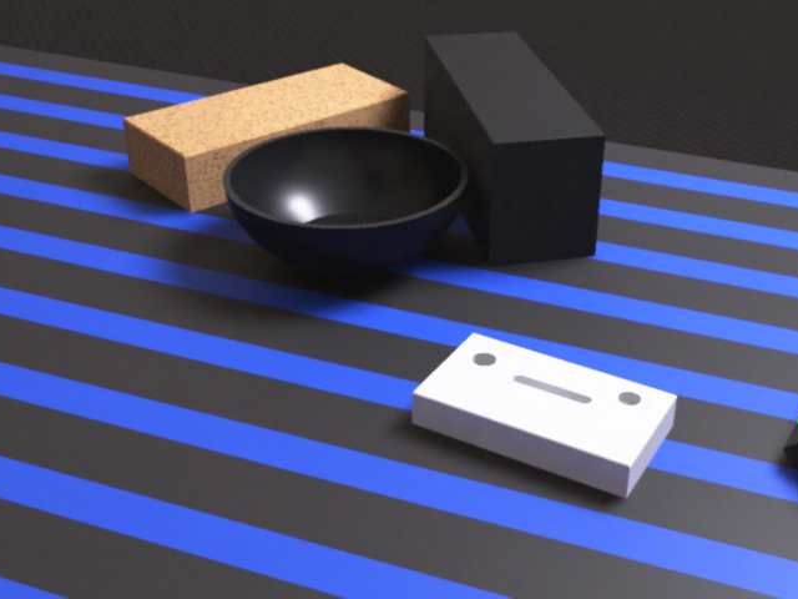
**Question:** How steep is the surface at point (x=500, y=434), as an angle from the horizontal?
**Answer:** 90°

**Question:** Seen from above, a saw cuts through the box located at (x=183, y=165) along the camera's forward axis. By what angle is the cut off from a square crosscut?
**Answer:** 39°

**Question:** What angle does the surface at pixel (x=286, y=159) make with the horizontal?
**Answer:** 71°

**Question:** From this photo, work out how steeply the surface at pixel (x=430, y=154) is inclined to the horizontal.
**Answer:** 81°

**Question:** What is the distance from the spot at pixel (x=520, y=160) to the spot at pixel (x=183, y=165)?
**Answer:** 0.16 m

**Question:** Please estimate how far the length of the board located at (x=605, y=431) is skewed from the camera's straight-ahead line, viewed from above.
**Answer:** 58°

